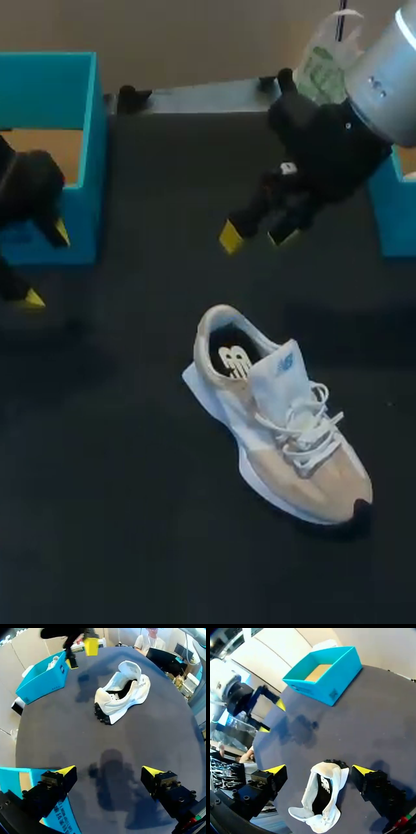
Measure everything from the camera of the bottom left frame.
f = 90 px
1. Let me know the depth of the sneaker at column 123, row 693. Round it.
29 centimetres.
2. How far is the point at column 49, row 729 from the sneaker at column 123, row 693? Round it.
32 centimetres.
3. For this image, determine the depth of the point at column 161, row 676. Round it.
40 centimetres.
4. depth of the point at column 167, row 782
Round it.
6 centimetres.
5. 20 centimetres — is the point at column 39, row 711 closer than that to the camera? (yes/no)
No.
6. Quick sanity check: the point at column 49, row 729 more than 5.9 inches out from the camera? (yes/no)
Yes.
